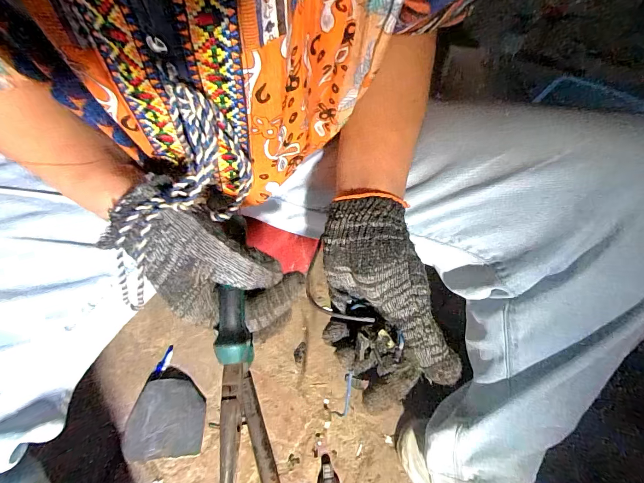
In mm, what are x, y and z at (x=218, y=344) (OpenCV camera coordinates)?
(-66, 65, 206)

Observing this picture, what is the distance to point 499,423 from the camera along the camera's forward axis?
317 mm

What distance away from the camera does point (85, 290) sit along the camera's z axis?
328 mm

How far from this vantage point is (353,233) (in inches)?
9.35

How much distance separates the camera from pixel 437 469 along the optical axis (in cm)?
41.7

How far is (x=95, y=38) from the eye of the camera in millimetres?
161

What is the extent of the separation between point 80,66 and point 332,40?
0.501 feet

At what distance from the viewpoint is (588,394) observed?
0.299 m

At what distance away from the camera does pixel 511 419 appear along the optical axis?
31.4cm

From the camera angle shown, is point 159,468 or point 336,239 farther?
point 159,468

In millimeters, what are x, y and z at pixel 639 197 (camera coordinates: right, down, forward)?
(205, -29, 209)

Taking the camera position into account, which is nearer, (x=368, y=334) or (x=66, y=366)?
(x=368, y=334)

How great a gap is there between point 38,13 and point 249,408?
527 mm

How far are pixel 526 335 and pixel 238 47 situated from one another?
309 mm

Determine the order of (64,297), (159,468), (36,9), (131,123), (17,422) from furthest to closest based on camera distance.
1. (159,468)
2. (64,297)
3. (17,422)
4. (131,123)
5. (36,9)

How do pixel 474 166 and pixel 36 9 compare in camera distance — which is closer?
pixel 36 9

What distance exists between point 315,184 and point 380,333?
186 millimetres

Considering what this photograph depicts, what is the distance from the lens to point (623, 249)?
21.3 centimetres

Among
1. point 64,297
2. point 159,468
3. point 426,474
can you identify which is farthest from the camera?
point 159,468

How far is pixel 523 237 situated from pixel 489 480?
0.310 meters

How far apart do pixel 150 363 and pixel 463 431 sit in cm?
52.2

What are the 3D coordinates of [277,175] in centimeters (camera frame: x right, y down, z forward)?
(-3.9, -5.7, 27.8)

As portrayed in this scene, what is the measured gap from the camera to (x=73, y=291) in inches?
12.45
